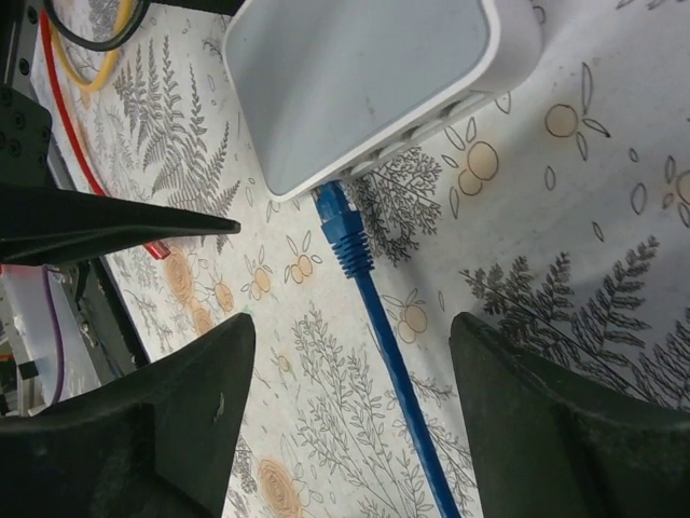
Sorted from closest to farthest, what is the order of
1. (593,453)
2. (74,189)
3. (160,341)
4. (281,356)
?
(593,453)
(281,356)
(160,341)
(74,189)

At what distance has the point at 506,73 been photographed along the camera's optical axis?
113 mm

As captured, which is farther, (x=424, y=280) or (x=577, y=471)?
(x=424, y=280)

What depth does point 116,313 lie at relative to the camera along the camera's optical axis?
0.418 m

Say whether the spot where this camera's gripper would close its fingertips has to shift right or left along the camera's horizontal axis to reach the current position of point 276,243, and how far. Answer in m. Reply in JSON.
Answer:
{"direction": "left", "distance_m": 0.034}

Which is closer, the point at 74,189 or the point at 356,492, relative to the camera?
the point at 356,492

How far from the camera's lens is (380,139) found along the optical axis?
13.1cm

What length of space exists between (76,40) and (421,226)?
266mm

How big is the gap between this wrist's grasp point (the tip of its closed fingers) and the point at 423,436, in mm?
45

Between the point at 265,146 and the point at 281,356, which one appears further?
the point at 281,356

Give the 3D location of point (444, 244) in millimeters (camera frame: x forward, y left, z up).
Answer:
(150, -32, 5)

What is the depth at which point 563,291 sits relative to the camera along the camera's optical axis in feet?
0.410

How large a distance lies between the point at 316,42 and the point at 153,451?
119mm

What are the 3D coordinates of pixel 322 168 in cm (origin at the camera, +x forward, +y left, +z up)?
(15.1, 0.7, 2.9)

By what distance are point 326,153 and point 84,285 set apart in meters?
0.408

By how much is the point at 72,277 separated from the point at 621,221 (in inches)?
20.08

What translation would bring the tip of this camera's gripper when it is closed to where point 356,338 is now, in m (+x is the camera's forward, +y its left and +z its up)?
(0.042, -0.002, -0.012)

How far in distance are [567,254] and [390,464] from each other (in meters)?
0.117

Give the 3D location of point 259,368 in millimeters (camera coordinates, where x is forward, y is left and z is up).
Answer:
(253, 46, -59)

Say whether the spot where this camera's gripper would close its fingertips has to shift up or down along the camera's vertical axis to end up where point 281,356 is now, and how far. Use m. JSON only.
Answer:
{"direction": "down", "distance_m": 0.029}

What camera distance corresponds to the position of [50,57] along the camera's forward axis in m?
0.373

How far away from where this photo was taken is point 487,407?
0.348ft

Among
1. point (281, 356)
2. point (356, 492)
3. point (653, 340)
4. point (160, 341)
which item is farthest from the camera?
point (160, 341)

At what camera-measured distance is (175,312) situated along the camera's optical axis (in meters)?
0.321

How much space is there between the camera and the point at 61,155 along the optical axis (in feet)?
1.468

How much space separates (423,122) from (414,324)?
0.233 feet

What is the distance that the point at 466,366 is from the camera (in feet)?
0.421
